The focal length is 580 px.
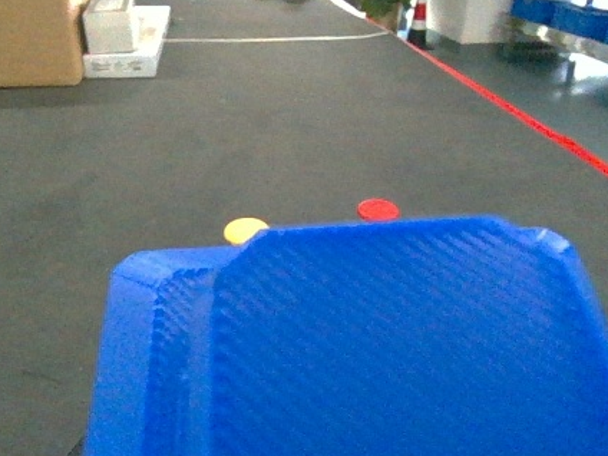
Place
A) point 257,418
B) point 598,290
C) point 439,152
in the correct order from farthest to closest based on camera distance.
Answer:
1. point 439,152
2. point 598,290
3. point 257,418

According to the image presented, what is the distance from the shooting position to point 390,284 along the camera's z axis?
0.08 m

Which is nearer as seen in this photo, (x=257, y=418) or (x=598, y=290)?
(x=257, y=418)

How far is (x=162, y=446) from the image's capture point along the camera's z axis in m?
0.07

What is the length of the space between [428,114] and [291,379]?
3.262 ft

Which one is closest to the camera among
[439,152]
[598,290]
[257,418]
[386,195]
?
[257,418]

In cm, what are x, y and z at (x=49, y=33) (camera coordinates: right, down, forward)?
(-45.9, -35.2, 101.9)

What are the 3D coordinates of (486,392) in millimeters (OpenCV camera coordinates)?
(24, 21, 77)

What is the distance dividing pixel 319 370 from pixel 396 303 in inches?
0.60

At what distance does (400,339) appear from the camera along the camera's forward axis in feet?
0.26

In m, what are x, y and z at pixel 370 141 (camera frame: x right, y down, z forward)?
(0.102, -0.134, 0.904)

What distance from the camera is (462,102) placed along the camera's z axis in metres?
1.08

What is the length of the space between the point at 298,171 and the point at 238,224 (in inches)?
12.00

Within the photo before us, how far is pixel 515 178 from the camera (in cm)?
80.8

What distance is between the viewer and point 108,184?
28.94 inches

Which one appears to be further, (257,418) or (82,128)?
(82,128)

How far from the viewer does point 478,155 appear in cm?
86.8

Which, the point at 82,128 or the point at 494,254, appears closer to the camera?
the point at 494,254

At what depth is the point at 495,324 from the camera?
8.2 cm

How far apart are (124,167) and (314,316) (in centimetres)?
75.1

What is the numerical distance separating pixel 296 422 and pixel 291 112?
95.3 cm

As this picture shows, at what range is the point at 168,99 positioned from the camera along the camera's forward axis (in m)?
1.03

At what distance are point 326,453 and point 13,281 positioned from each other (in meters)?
0.55
